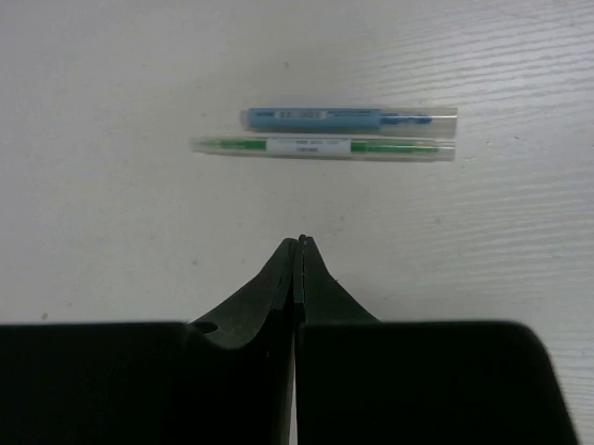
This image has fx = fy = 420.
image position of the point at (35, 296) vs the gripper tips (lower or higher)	lower
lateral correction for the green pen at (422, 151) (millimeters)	60 to the right
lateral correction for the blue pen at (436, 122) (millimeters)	68 to the right
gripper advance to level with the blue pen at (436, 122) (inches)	3.3
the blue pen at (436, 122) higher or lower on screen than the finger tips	higher
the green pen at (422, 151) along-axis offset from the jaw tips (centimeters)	7.2
